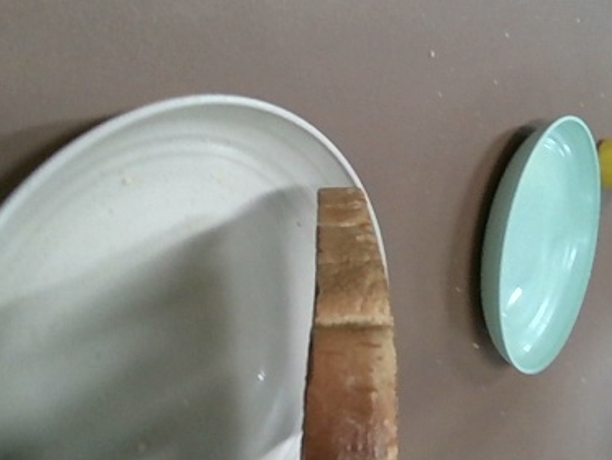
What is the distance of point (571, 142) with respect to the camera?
48.8cm

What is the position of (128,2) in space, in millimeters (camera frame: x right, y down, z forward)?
(-57, -74, 223)

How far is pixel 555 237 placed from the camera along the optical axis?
0.522m

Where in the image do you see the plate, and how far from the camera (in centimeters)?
(102, 406), 21.6 centimeters

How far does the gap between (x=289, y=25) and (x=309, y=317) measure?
0.412 feet

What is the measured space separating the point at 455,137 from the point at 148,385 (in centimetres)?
24.6

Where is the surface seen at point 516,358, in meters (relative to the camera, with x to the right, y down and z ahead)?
(0.163, 0.100, 0.474)

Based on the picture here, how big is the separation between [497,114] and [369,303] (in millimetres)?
327

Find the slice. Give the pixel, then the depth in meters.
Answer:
(350,390), 0.116 meters

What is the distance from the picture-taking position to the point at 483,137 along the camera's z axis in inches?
16.42

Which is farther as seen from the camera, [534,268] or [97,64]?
[534,268]

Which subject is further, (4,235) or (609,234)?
(609,234)

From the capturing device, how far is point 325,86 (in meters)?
0.297

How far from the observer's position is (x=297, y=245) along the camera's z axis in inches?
10.91

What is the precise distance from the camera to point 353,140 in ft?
1.042

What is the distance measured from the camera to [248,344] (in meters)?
0.263

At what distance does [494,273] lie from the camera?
41.5 centimetres

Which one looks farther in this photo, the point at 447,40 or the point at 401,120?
the point at 447,40

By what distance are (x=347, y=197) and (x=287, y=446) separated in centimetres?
14.5
